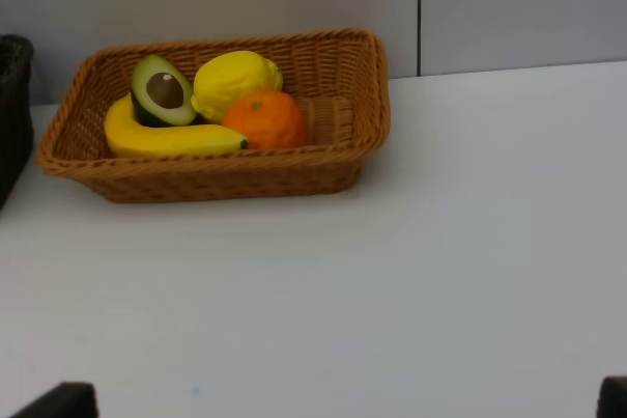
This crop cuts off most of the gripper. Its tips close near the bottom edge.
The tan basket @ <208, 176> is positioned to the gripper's left.
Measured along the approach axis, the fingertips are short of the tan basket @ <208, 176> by 16 inches.
